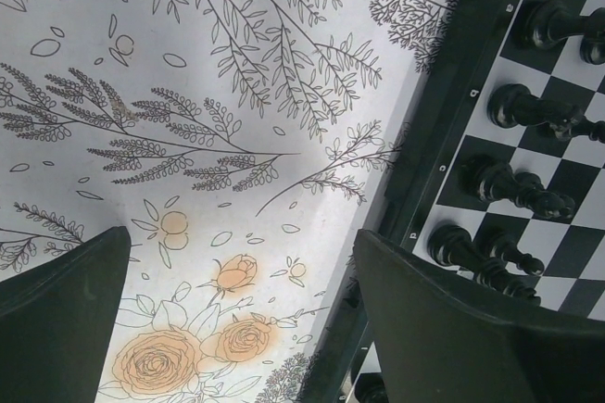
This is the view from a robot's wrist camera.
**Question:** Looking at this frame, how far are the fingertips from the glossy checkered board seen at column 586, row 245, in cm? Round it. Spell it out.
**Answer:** twenty centimetres

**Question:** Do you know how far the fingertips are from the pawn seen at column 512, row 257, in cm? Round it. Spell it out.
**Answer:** thirteen centimetres

